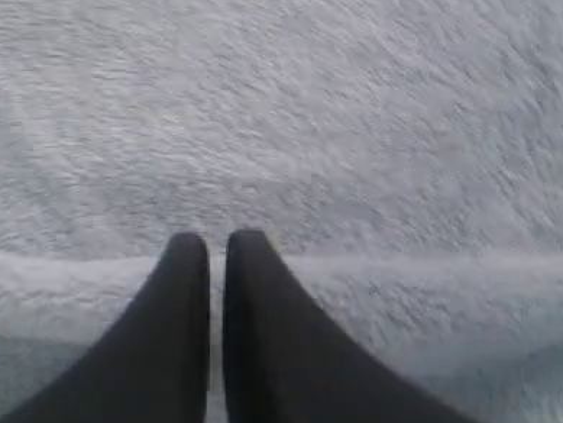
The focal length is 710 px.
**Question:** camera to the surface at [319, 18] distance pls
Answer in centimetres. Round it.
**Answer:** ~25 cm

**Question:** Please tell me the depth of the towel at pixel [219, 31] as seen from the camera. Answer in centimetres. Round it.
**Answer:** ~24 cm

**Question:** distance from camera to the surface at [453, 12] in centimetres? Round it.
**Answer:** ~26 cm

**Question:** How far off is the surface at [226, 42] from whoever took this picture in centimetres? Round it.
**Answer:** ~24 cm

